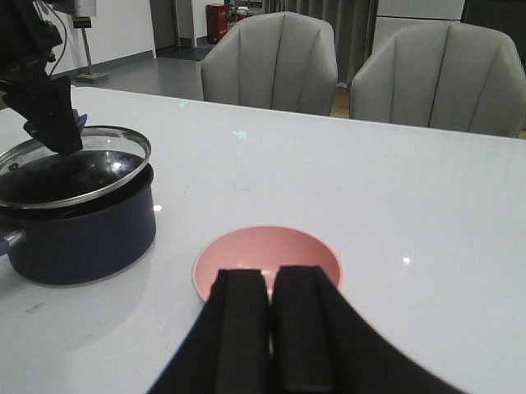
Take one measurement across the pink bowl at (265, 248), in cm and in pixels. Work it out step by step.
Real size ≈ 13.4 cm
Edges: (194, 265), (336, 256)
Size in pixels = sqrt((336 - 194)^2 + (265 - 256)^2) = 142 px
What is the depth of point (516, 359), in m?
0.354
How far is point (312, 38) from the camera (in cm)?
136.0
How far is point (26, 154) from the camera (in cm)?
46.0
